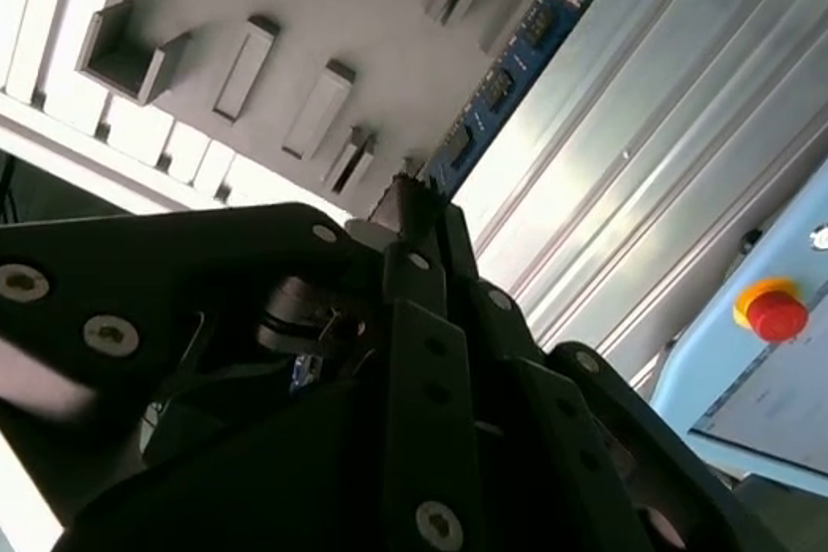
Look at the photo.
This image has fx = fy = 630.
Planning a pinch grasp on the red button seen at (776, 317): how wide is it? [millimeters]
29 mm

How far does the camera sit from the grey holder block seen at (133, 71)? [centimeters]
It's 33.3 cm away.

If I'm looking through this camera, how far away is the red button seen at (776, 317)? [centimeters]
About 34.9 cm.

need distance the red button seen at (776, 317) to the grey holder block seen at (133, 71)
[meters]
My estimate is 0.379 m.

